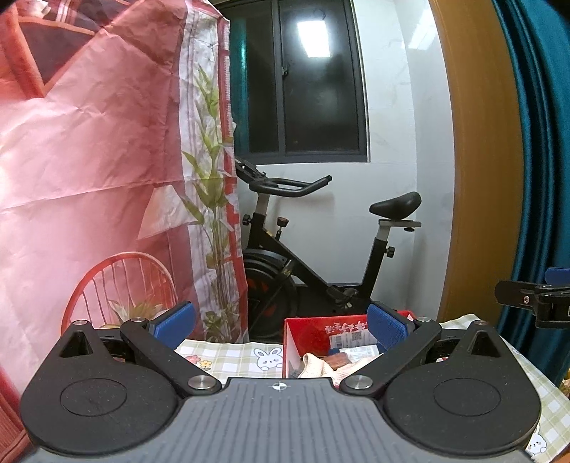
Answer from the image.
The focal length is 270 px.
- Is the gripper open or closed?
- It is open
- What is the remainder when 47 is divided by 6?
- It is 5
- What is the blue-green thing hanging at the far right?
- Curtain
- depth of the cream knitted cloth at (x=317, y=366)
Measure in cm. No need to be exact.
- 43 cm
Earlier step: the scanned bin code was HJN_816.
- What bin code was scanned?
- HJN_816
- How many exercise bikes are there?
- There is one exercise bike.
